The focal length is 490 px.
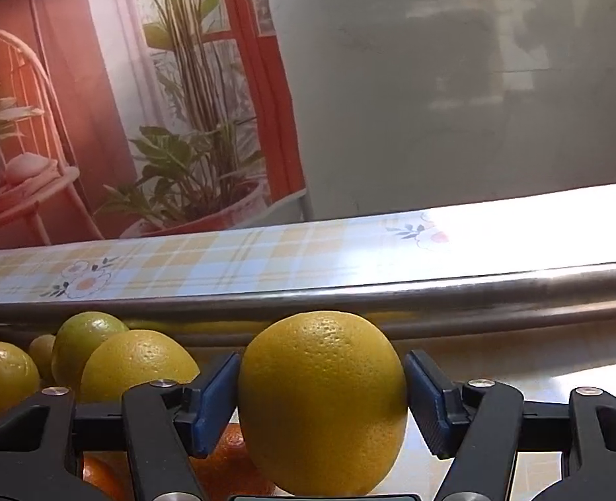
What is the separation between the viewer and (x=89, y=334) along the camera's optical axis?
220mm

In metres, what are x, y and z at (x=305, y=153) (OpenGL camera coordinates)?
(-0.009, 0.257, -1.301)

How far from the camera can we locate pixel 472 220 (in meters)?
0.329

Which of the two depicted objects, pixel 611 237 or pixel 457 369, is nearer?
pixel 457 369

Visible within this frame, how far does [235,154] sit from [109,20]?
0.395 metres

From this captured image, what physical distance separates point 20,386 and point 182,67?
827mm

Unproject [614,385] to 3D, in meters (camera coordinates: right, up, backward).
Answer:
(0.129, -0.058, -0.174)

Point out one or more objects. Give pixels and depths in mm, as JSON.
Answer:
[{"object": "big yellow lemon", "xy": [322, 405], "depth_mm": 114}]

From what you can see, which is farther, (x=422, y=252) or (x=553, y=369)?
(x=422, y=252)

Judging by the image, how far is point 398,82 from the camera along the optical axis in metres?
1.203

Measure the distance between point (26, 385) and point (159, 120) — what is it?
31.10 inches

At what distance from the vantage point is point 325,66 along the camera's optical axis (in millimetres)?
1205

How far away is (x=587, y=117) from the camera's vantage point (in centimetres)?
115.0

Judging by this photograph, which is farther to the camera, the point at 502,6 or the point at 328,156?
the point at 328,156

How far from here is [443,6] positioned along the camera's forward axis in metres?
1.088

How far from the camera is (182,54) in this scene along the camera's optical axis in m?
0.906

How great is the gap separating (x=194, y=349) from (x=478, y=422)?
0.193 metres

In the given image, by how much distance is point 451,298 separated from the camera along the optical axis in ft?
0.717
